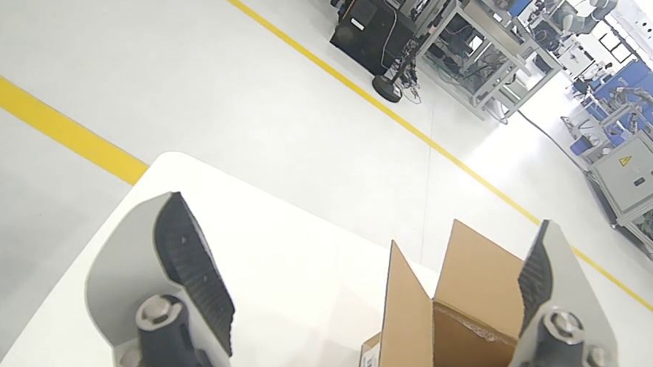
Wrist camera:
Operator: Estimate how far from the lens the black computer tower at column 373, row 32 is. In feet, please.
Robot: 8.3 ft
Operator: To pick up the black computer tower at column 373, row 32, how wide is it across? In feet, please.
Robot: 1.6 ft
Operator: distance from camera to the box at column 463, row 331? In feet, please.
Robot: 1.5 ft
